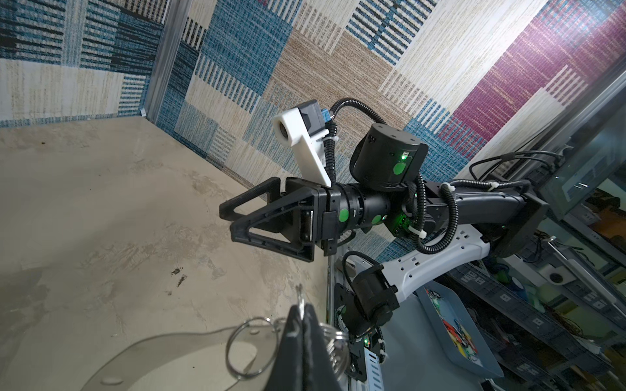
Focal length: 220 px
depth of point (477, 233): 42.0cm
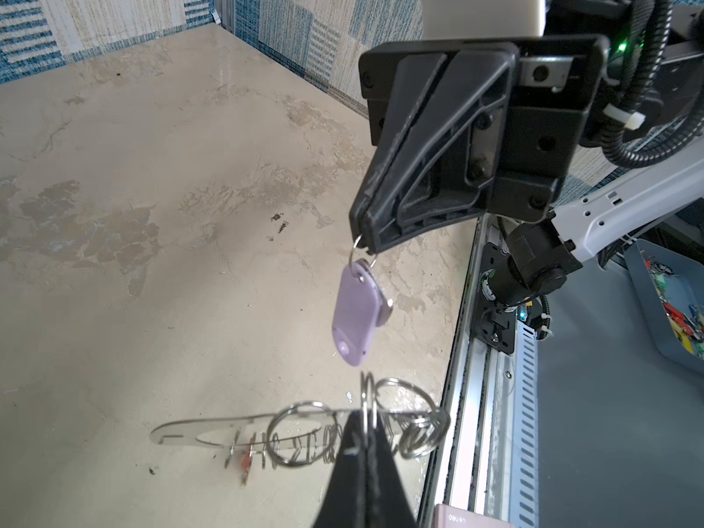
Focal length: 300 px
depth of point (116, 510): 24.6cm
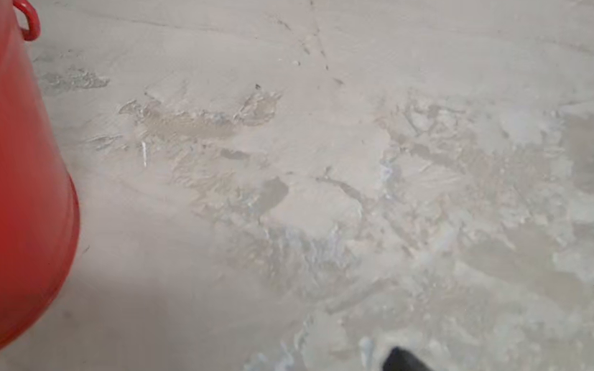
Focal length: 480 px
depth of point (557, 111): 25.0cm
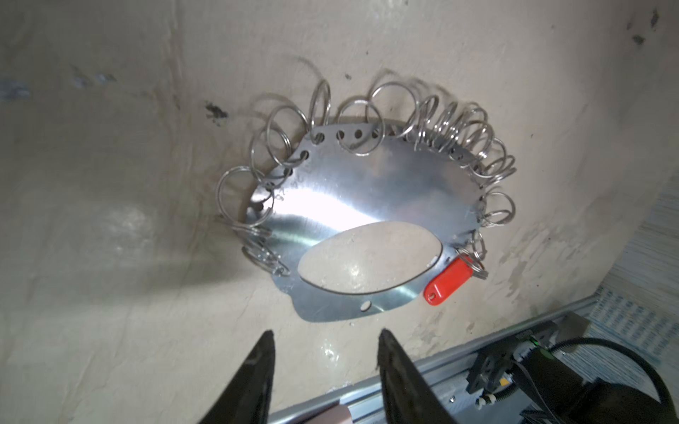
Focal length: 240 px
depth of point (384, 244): 14.8cm
